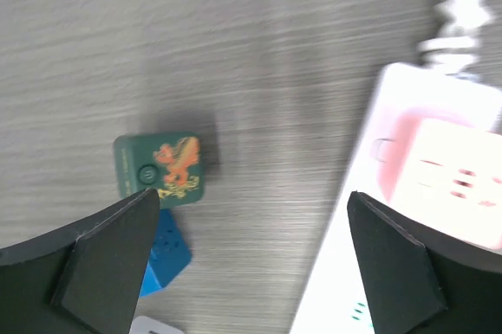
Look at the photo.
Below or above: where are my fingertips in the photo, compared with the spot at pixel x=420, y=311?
above

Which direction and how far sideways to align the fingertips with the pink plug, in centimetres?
right: 11.0

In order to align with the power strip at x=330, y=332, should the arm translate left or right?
right

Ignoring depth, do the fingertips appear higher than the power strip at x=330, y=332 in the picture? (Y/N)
Y

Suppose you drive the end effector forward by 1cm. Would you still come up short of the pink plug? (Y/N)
Y

